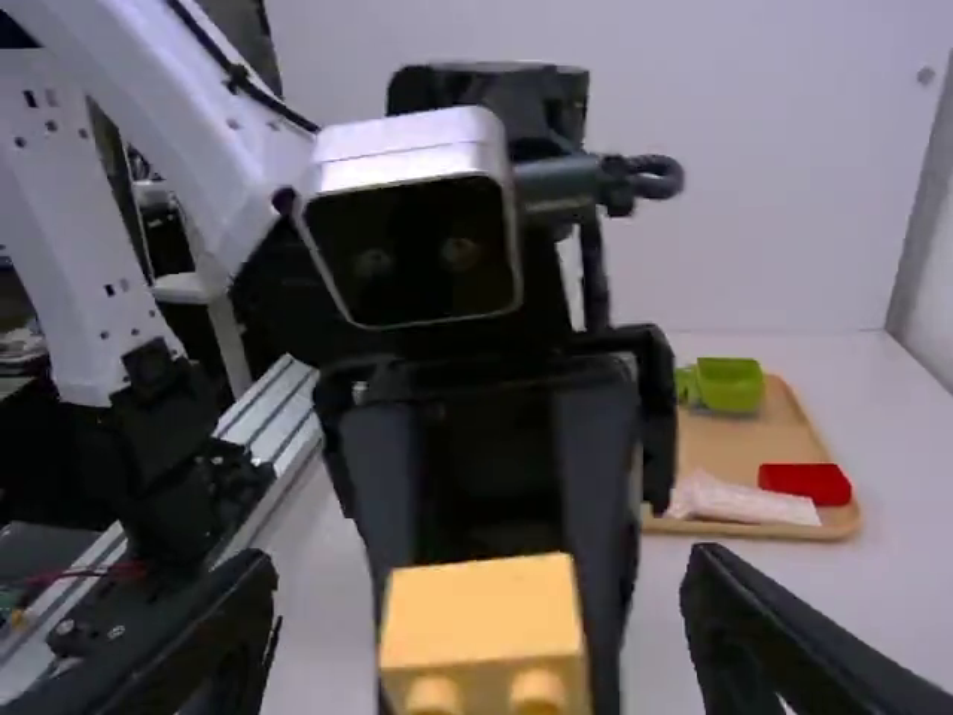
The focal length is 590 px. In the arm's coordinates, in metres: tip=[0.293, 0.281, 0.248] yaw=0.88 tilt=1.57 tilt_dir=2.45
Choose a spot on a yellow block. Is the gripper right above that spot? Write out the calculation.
Yellow block: pixel (481, 636)
Spot straight below the gripper: (483, 586)
Error right in the picture ~ -0.001 m
Error up in the picture ~ -0.008 m
Picture right, in the arm's axes = (cos(yaw), sin(yaw)) = (cos(0.88), sin(0.88)) = (0.637, 0.771)
Picture up, in the arm's axes = (-sin(yaw), cos(yaw)) = (-0.771, 0.637)
Move = error right * picture right + error up * picture up = -0.001 * (0.637, 0.771) + (-0.008) * (-0.771, 0.637) = (0.006, -0.006) m
Goal = tip + move = (0.293, 0.281) + (0.006, -0.006) = (0.299, 0.275) m
Distance to move = sqrt(0.006**2 + (-0.006)**2) = 0.008 m
Lined up (within 0.02 m)? 0.008 < 0.02, so yes
